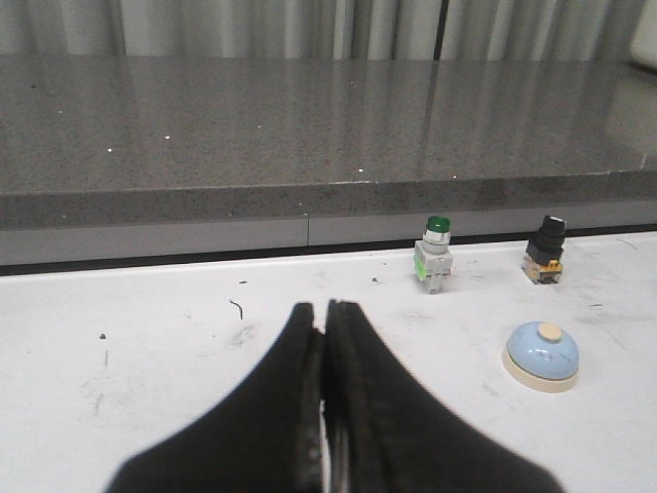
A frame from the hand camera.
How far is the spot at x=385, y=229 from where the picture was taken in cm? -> 61.3 centimeters
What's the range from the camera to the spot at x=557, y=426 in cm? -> 40.2 centimeters
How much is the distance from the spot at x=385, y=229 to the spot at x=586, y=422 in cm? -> 29.1 centimeters
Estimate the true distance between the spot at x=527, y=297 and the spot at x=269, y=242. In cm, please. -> 29.4 centimeters
